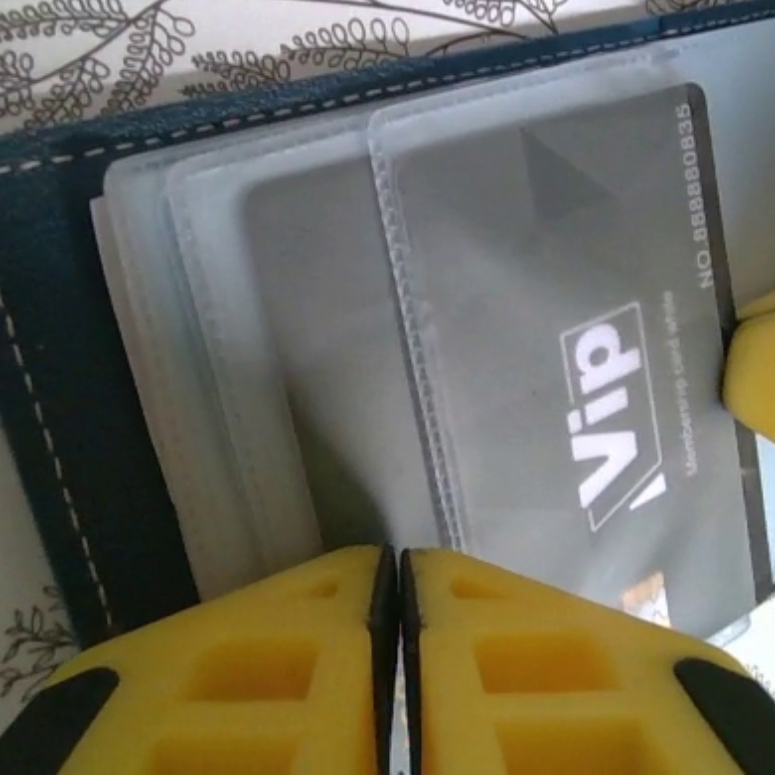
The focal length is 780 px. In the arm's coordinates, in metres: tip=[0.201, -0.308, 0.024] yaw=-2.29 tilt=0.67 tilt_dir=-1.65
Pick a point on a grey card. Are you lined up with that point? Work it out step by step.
Grey card: at (561, 263)
Where the gripper would land if it went straight down: (355, 556)
Error right in the picture ≈ 0.027 m
Error up in the picture ≈ 0.037 m
Picture right, in the arm's axes = (cos(yaw), sin(yaw)) = (cos(-2.29), sin(-2.29)) = (-0.659, -0.752)
Picture up, in the arm's axes = (-sin(yaw), cos(yaw)) = (0.752, -0.659)
Move = error right × picture right + error up × picture up = 0.027 × (-0.659, -0.752) + 0.037 × (0.752, -0.659) = (0.010, -0.045) m
Target = tip + move = (0.201, -0.308) + (0.010, -0.045) = (0.211, -0.353) m
Length of the move = √(0.010² + (-0.045)²) = 0.046 m
Lined up (within 0.02 m)? 0.046 ≥ 0.02, so no
